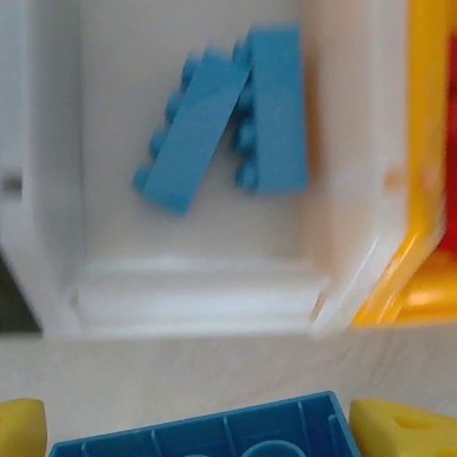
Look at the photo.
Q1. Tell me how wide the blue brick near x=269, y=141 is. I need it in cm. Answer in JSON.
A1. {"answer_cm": 2.6}

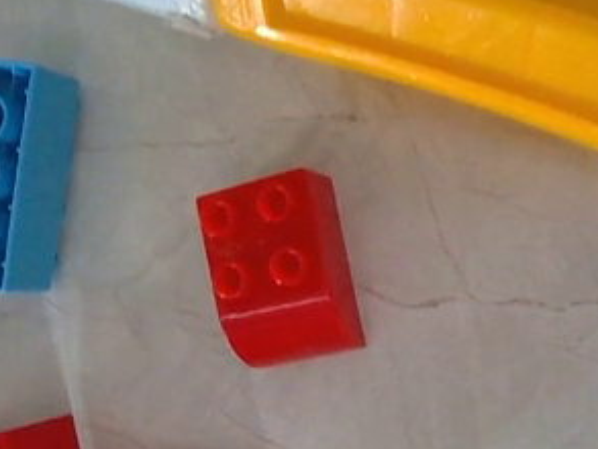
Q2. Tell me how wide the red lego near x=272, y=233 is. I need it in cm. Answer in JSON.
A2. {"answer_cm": 3.4}

